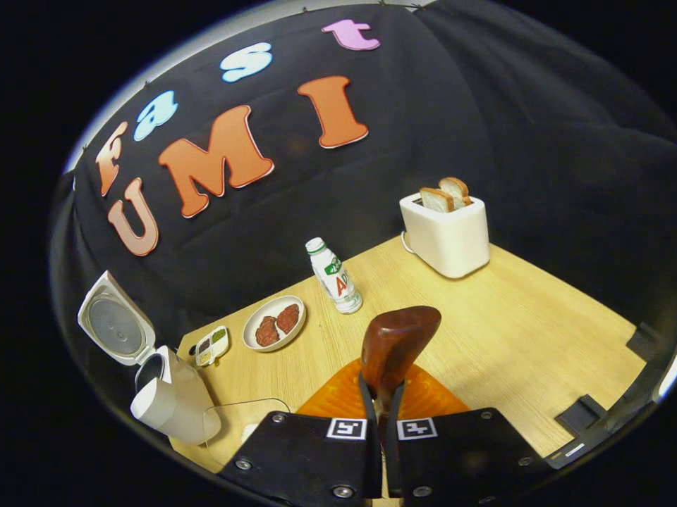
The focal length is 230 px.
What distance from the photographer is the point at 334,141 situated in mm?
611

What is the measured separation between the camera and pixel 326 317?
50.2 cm

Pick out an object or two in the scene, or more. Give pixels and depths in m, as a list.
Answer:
- small divided dish [209, 345]: 0.587 m
- green cap [315, 245]: 0.422 m
- dark reddish-brown wooden spoon [393, 345]: 0.065 m
- pale wood-grain table [532, 338]: 0.211 m

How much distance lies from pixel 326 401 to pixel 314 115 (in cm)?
73.4

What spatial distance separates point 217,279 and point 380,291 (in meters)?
0.61

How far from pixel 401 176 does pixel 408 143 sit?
0.441 feet

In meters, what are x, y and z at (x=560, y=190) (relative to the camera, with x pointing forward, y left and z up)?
(0.388, -0.639, 0.226)

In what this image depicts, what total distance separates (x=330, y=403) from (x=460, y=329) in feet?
1.04

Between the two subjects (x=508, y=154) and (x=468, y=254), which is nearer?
(x=468, y=254)

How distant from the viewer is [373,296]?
497 mm

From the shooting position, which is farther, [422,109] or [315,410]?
[422,109]

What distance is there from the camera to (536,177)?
45.8 cm

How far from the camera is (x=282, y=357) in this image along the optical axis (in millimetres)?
441

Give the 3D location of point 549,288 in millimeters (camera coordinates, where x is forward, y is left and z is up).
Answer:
(258, -363, -69)

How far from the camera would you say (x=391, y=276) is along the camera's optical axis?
20.96 inches

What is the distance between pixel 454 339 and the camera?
0.30 m

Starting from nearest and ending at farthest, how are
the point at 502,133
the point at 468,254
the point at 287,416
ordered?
the point at 287,416 < the point at 468,254 < the point at 502,133

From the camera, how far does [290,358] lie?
42.6 centimetres
